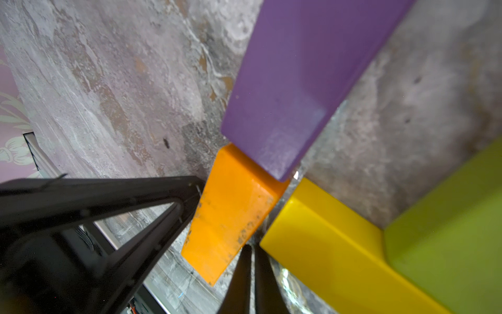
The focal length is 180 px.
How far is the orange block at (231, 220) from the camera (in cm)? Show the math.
Real size ≈ 2.8 cm
Endpoints: (199, 201), (252, 234)
Size in pixels = √((252 − 199)² + (234 − 201)²) = 62 px
Depth = focal length × real size / size in pixels = 180 × 2.8 / 62 = 8.1 cm
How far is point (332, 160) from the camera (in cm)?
6.1
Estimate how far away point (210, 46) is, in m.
0.07
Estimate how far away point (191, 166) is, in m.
0.10
